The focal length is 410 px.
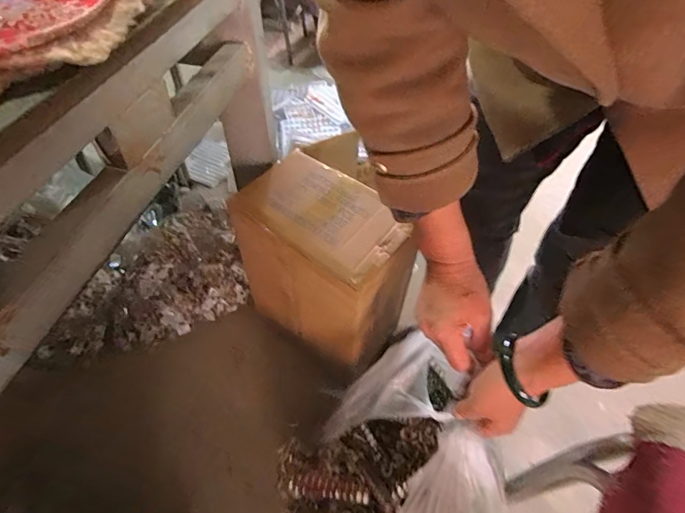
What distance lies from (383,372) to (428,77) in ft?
1.29

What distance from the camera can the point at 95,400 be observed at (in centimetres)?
83.8

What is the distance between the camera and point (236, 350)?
0.96 m

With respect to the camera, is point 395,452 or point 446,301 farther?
point 395,452

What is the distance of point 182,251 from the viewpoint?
0.88 metres

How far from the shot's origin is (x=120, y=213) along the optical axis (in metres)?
0.37

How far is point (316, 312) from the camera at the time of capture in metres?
0.69

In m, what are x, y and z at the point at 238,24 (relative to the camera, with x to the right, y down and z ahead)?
(-0.140, -0.314, 0.555)

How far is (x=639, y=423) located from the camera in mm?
391

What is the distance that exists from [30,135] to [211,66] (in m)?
0.33

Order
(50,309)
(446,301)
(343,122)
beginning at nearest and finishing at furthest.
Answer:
(50,309)
(446,301)
(343,122)

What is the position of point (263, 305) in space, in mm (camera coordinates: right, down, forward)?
(-174, 108, 901)

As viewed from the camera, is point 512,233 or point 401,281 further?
point 401,281

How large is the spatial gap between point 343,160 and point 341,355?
0.38 meters

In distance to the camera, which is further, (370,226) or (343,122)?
(343,122)

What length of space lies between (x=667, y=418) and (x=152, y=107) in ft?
1.85

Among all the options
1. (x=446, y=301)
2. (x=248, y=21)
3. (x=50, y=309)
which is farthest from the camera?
(x=248, y=21)

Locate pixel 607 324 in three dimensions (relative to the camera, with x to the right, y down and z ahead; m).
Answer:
(0.191, 0.049, 0.295)

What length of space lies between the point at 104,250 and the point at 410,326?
68.2 centimetres

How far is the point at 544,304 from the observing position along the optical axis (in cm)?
52.0

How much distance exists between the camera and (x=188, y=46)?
43.9cm

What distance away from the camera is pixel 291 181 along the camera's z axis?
0.69m

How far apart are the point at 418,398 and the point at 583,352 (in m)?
0.25
